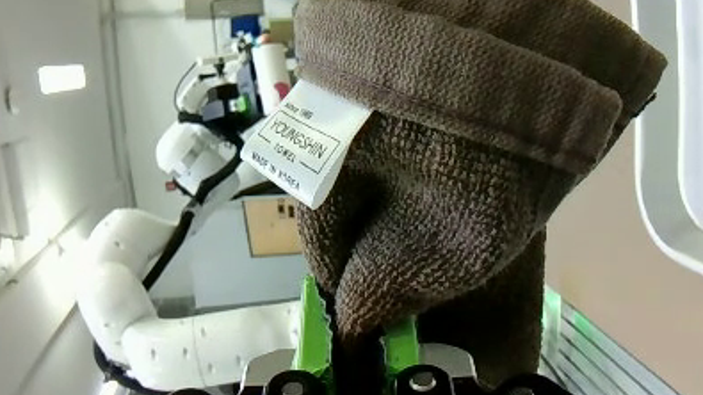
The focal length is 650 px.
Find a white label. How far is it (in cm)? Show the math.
Pixel: (307, 145)
Endpoints: (276, 184), (327, 90)
Apparent size = √((327 - 276)² + (184 - 90)²) = 107 px
Real size ≈ 2.1 cm
Depth = focal length × real size / apparent size = 650 × 2.1 / 107 = 12.8 cm
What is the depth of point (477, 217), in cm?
11.2
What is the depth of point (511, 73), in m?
0.106
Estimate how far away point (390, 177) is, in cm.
11.8
